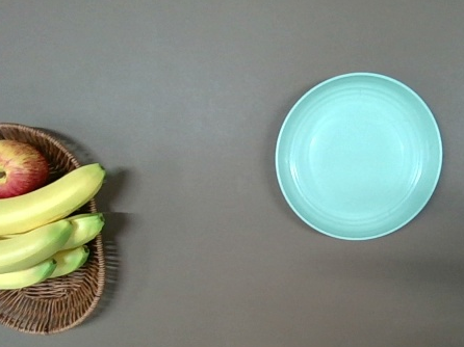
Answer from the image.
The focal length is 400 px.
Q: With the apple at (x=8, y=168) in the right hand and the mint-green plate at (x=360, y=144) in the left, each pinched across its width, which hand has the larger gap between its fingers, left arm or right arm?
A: Left arm.
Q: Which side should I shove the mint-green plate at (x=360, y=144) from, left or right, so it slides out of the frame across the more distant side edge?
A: Right.
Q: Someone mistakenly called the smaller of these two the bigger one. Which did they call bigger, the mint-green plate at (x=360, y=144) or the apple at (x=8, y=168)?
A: The apple.
